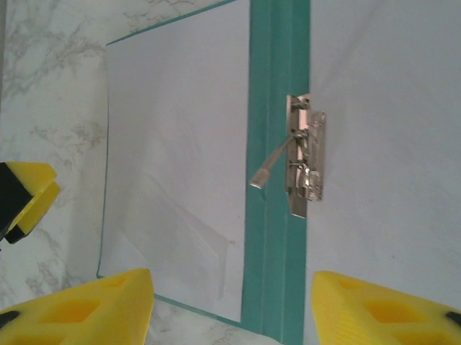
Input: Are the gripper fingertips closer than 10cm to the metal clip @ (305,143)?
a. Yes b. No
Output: b
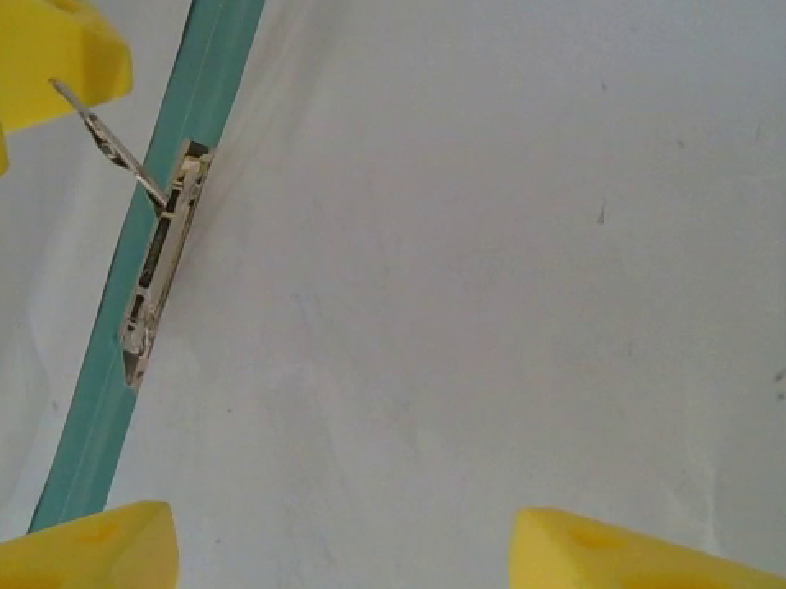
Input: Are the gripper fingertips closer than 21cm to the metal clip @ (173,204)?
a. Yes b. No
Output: a
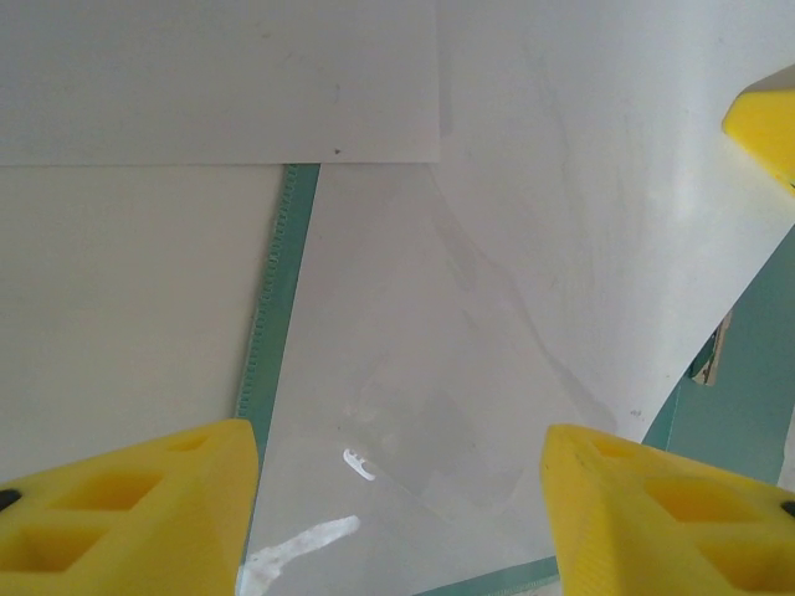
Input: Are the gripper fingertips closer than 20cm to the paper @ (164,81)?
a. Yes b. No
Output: a
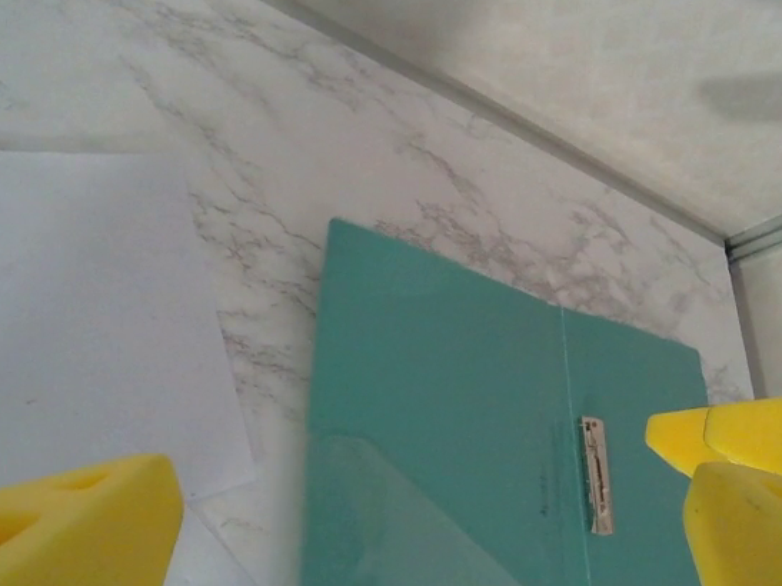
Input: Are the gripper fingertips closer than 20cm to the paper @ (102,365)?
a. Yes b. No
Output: b
